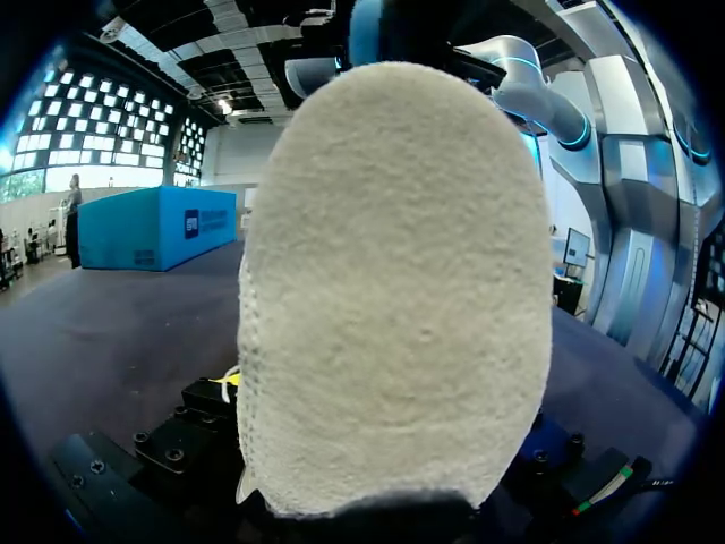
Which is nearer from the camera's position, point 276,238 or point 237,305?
point 276,238

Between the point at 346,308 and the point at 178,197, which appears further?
the point at 178,197

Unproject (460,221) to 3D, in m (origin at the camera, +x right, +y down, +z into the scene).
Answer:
(0.018, -0.010, 0.039)

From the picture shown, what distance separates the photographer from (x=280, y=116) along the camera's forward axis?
5.418 m

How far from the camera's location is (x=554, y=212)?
2280mm

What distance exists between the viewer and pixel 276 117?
5.452 meters

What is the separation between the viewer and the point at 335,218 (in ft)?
0.134

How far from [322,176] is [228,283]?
299 millimetres

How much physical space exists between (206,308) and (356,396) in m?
0.233

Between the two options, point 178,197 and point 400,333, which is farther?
point 178,197

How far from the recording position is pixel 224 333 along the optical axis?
0.566ft

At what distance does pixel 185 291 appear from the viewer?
9.37 inches

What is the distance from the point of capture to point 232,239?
1.970 ft

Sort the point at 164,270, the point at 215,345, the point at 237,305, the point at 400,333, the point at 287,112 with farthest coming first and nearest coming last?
1. the point at 287,112
2. the point at 164,270
3. the point at 237,305
4. the point at 215,345
5. the point at 400,333

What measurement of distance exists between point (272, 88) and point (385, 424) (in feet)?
20.936

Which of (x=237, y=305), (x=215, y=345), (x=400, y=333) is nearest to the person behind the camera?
(x=400, y=333)

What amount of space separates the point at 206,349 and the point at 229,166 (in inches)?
292.66

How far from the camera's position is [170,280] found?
26.6 centimetres

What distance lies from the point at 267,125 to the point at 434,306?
25.652 ft

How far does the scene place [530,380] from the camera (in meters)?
0.038

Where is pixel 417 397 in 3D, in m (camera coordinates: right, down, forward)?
(0.010, 0.021, 0.038)

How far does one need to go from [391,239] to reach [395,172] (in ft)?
0.041

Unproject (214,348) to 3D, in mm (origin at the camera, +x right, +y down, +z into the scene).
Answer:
(-110, 53, 151)
